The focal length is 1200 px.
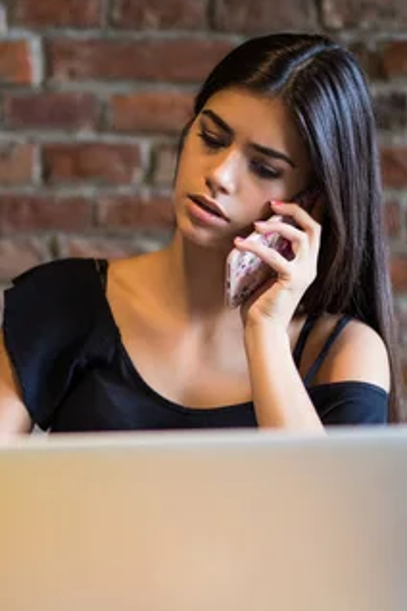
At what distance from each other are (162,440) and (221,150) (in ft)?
2.52

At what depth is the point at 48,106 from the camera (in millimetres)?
2061

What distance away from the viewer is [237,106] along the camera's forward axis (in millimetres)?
1507

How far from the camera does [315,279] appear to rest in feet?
5.33

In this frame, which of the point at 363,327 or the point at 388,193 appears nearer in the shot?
the point at 363,327

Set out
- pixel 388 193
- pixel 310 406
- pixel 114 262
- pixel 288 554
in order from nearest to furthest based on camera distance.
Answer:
pixel 288 554, pixel 310 406, pixel 114 262, pixel 388 193

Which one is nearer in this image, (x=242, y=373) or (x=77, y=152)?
(x=242, y=373)

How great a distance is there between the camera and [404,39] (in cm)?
203

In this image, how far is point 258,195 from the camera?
1512mm

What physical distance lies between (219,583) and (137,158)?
4.32 ft

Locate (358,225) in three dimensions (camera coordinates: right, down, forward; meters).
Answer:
(0.20, -0.10, 1.59)

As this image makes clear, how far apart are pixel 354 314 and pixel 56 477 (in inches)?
36.1

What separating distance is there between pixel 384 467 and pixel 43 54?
1399 millimetres

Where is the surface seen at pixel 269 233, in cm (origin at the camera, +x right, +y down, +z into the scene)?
(8, -9, 149)

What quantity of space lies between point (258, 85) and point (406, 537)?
0.80 m

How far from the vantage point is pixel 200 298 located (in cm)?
165

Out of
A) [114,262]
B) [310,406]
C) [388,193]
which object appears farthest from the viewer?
[388,193]

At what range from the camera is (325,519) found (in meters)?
0.83

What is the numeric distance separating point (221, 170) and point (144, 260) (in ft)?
0.90

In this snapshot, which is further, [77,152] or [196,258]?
[77,152]

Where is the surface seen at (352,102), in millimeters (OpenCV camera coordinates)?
(193, -263, 1574)

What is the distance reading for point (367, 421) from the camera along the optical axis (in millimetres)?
1507

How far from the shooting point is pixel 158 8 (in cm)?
203
